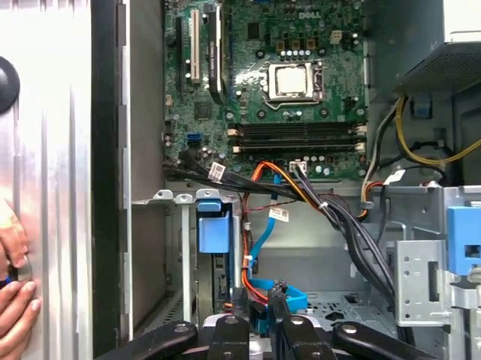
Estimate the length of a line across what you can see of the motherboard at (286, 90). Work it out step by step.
Physical span ≈ 24.3 cm
Edges: (165, 90), (365, 90)
Span in the image = 365 - 165 = 200 px
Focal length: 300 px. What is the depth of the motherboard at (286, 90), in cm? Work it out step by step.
Depth = focal length * physical span / span in the image = 300 * 24.3 / 200 = 36.5 cm
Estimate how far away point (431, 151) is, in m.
0.358
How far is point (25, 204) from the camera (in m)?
0.395
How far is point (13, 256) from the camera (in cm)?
37.3
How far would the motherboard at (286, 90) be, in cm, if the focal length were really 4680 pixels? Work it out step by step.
Depth = focal length * physical span / span in the image = 4680 * 24.3 / 200 = 568.6 cm
